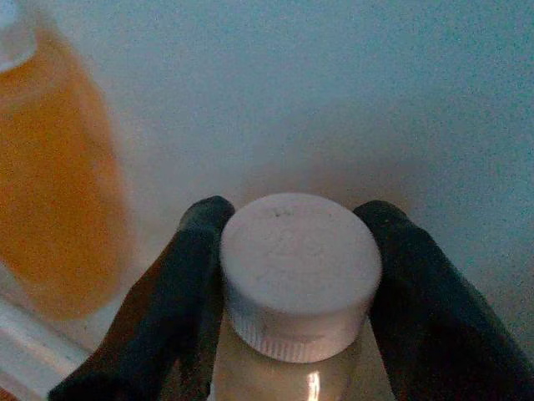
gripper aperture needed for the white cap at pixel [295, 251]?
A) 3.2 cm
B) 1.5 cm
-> A
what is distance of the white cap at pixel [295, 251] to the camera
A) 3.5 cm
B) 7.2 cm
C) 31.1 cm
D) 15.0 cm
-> B
